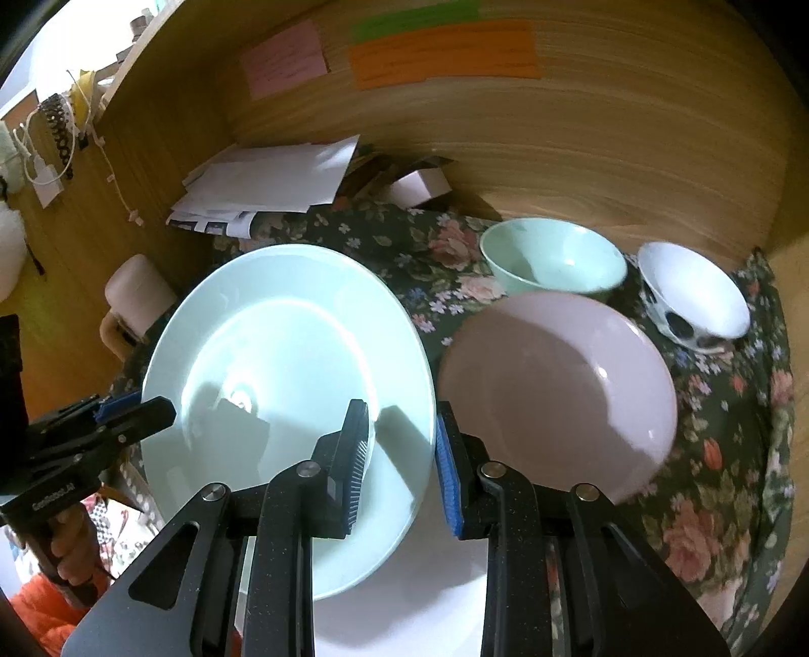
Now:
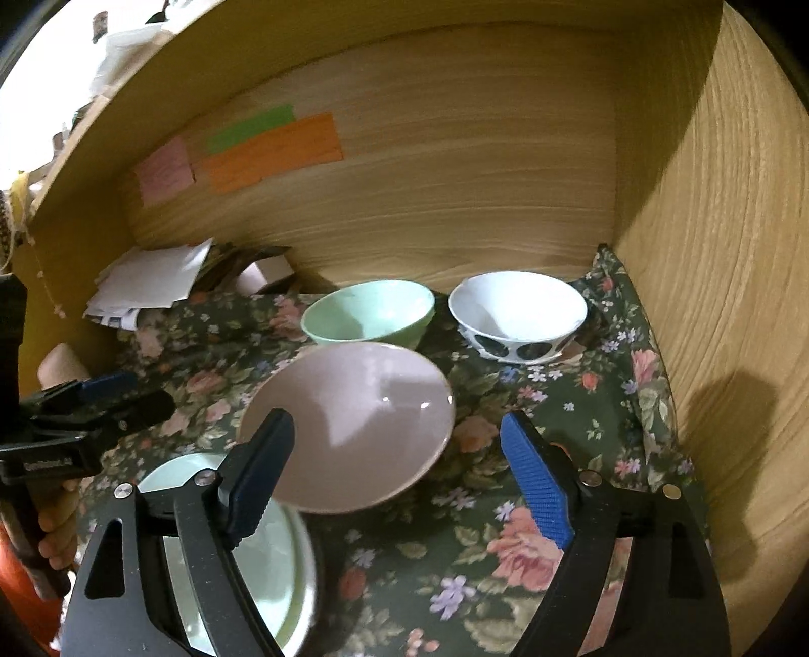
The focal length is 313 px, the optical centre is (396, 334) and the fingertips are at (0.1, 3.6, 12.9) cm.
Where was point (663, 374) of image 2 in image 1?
[793, 398]
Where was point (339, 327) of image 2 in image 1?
[512, 263]
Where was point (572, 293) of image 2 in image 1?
[736, 292]
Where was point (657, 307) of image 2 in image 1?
[798, 334]
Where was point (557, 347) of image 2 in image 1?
[723, 343]
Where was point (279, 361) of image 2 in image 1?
[439, 292]
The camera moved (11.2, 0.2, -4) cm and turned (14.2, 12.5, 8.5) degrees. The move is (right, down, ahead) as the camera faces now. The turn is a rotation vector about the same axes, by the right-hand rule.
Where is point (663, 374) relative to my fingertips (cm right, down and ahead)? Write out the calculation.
Same point in image 1: (793, 398)
Lens distortion: too large to triangulate
Depth: about 18.5 cm
Right of the camera: about 21.9 cm
Down from the camera: about 3.2 cm
Offset = (right, down, depth) - fingertips = (21.9, 3.2, 18.5) - (0.1, 3.6, 12.9) = (21.8, -0.4, 5.6) cm
Would the fingertips close on that exact spot? no
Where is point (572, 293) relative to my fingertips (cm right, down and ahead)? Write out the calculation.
Same point in image 1: (736, 292)
Lens distortion: too large to triangulate
Depth: about 29.8 cm
Right of the camera: about 19.1 cm
Down from the camera: about -4.4 cm
Offset = (right, down, depth) - fingertips = (19.1, -4.4, 29.8) - (0.1, 3.6, 12.9) = (19.0, -8.0, 16.9) cm
Would the fingertips close on that exact spot? no
